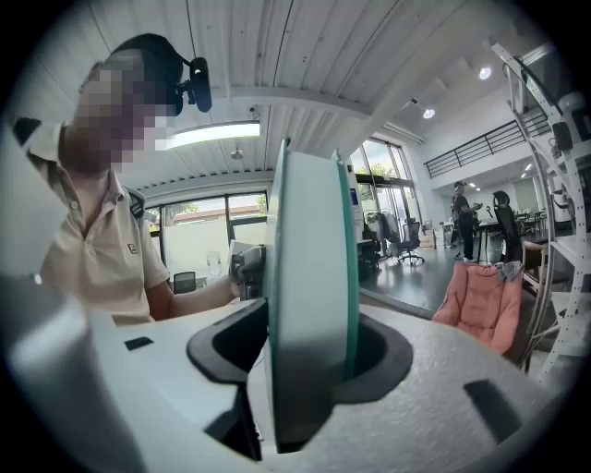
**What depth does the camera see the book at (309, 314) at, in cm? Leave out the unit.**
7.1

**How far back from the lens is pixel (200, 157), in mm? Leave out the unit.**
2095

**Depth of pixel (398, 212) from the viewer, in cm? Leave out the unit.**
449.9

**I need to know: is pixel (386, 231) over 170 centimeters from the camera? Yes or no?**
Yes.

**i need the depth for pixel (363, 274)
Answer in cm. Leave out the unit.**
293.3

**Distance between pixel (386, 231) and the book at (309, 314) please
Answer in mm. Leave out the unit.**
4357

